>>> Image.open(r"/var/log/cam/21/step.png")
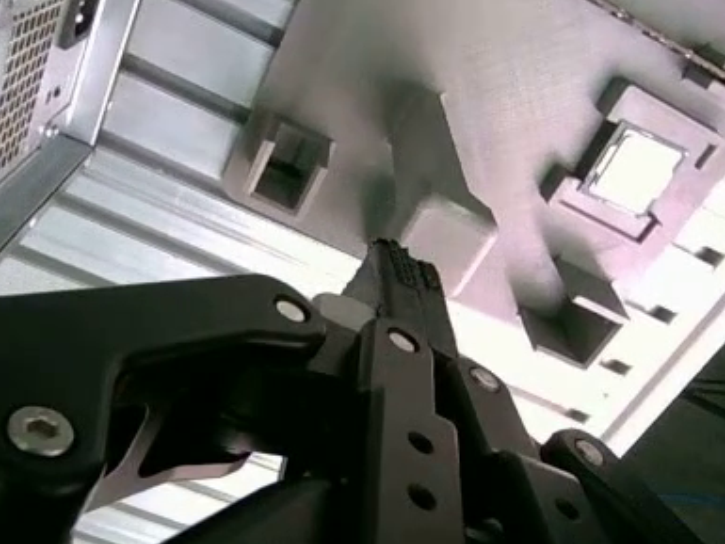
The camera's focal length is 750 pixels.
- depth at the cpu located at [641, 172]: 35.7 cm
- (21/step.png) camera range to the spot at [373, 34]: 34.2 cm
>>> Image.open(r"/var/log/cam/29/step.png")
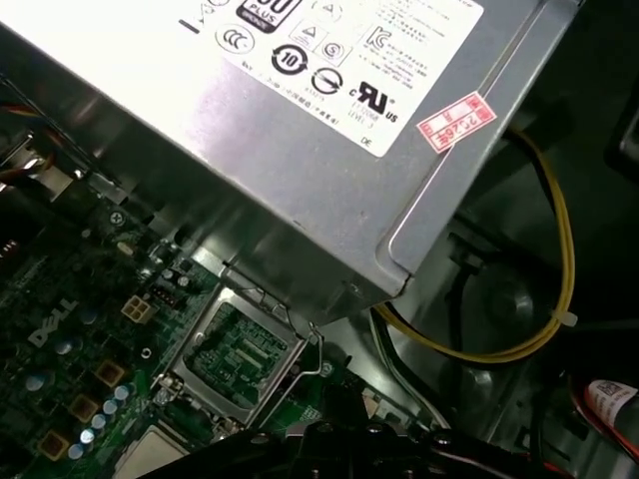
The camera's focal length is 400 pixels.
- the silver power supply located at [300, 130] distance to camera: 7.1 cm
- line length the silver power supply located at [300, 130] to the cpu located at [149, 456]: 17.2 cm
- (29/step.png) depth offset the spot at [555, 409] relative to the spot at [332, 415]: 8.8 cm
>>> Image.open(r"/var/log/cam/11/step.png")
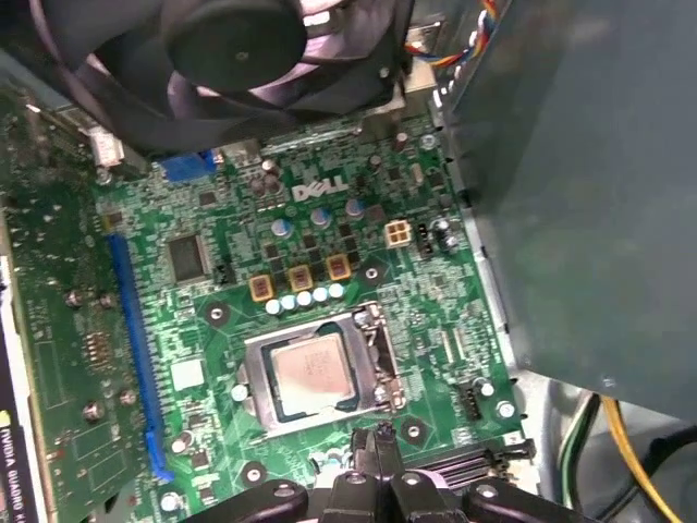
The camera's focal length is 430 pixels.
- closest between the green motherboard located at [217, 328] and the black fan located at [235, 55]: the black fan
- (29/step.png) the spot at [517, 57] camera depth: 7.9 cm
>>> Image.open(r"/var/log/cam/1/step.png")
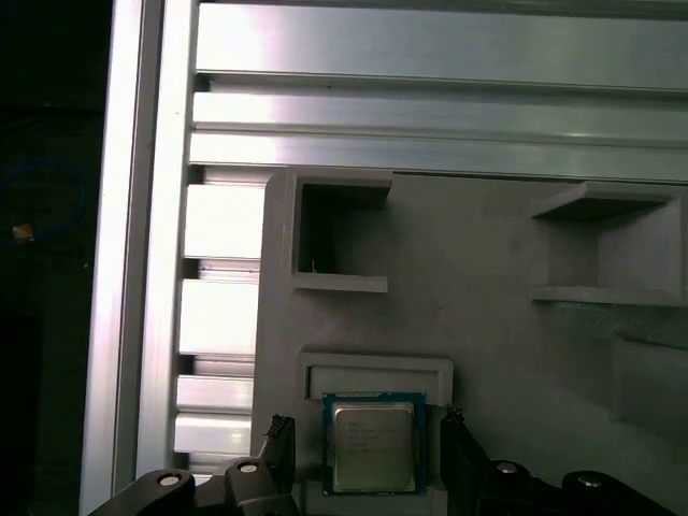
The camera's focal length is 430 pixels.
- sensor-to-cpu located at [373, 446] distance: 15.2 cm
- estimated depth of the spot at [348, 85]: 18.3 cm
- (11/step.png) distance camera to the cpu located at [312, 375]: 19.2 cm
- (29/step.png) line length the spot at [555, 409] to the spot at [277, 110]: 22.1 cm
